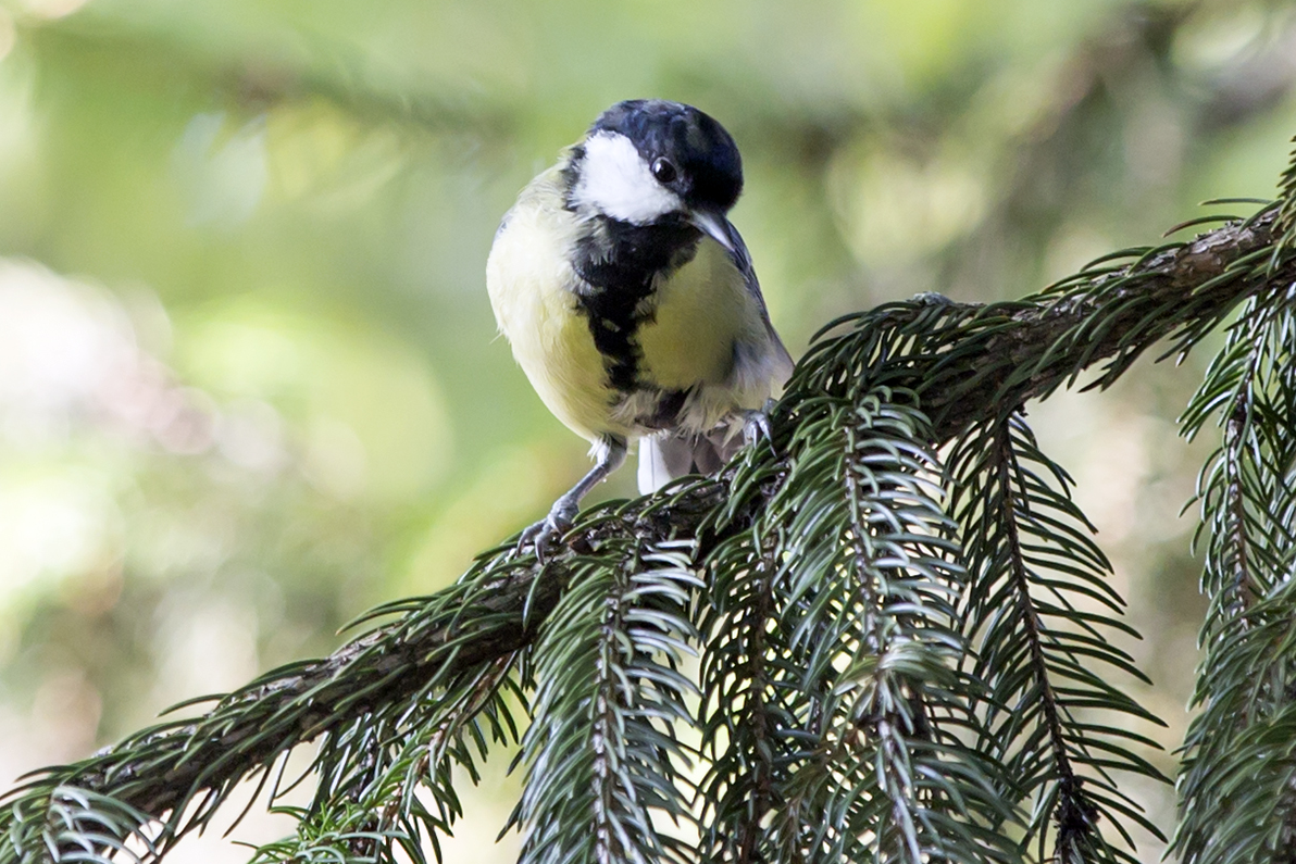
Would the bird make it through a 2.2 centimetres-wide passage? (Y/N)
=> N
